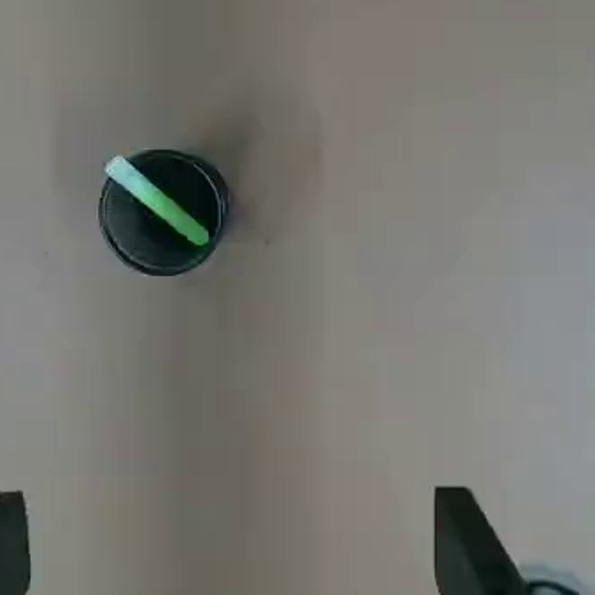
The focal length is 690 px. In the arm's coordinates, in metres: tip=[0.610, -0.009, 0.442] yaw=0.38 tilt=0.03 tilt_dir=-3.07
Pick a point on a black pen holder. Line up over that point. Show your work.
Black pen holder: at (138, 230)
Where the gripper would land: (281, 260)
Offset right in the picture ≈ -0.100 m
Offset up in the picture ≈ 0.033 m
Picture right, in the arm's axes = (cos(yaw), sin(yaw)) = (cos(0.38), sin(0.38)) = (0.929, 0.371)
Picture up, in the arm's axes = (-sin(yaw), cos(yaw)) = (-0.371, 0.929)
Move = offset right × picture right + offset up × picture up = -0.100 × (0.929, 0.371) + 0.033 × (-0.371, 0.929) = (-0.105, -0.006) m
Goal = tip + move = (0.610, -0.009) + (-0.105, -0.006) = (0.505, -0.015) m
Distance to move = √((-0.105)² + (-0.006)²) = 0.105 m
Lined up before moving (within 0.02 m)? 0.105 ≥ 0.02, so no
